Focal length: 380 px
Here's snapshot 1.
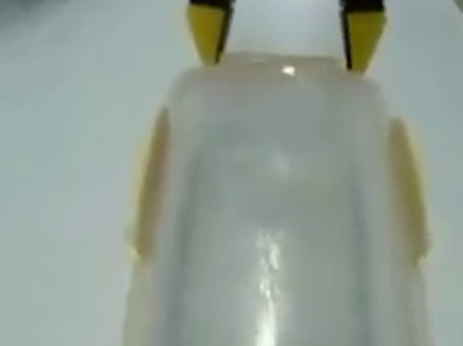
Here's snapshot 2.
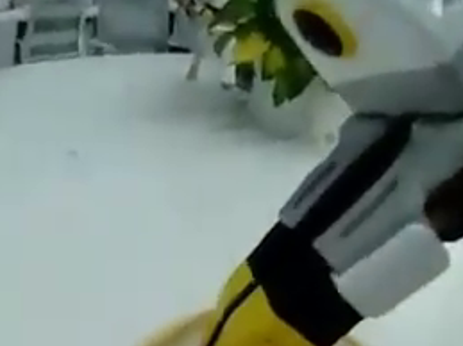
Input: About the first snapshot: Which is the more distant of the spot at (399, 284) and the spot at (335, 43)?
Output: the spot at (335, 43)
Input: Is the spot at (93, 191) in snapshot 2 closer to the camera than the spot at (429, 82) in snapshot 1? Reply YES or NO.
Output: NO
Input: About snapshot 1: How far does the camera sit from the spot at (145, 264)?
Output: ~20.7 cm
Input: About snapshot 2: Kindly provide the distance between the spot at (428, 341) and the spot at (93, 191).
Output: ~37.0 cm
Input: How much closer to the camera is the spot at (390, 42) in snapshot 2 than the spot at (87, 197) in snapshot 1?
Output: 14.1 cm
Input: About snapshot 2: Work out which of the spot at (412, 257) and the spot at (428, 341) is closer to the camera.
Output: the spot at (412, 257)
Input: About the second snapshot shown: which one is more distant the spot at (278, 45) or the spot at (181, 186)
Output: the spot at (278, 45)
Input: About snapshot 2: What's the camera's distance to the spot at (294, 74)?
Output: ~57.9 cm
